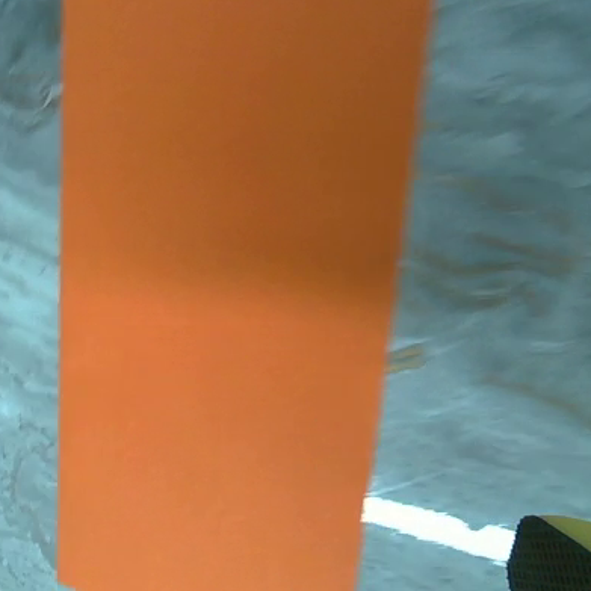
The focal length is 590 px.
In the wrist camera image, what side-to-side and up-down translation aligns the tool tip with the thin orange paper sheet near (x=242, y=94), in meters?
Right: 0.004 meters, up: 0.061 meters.

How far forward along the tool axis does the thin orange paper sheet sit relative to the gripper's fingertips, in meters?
Roughly 0.088 meters.

